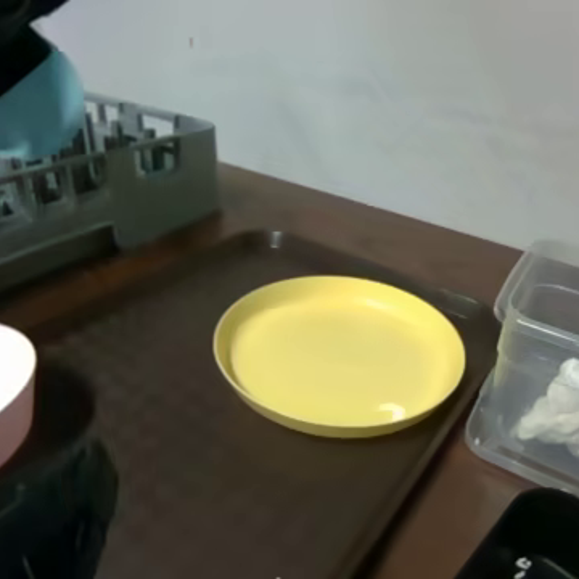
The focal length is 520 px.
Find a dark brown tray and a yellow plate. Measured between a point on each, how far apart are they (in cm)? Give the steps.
Dark brown tray: pixel (261, 500), depth ≈ 28.5 cm
Yellow plate: pixel (340, 354), depth ≈ 39.9 cm
Offset in the image plane ≈ 7.6 cm
Depth offset = 39.9 − 28.5 = 11.4 cm
Distance = √(offset in the image plane² + depth offset²) = √(7.6² + 11.4²) = 13.7 cm
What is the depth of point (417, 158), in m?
0.64
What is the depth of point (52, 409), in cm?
32.8
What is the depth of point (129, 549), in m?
0.25
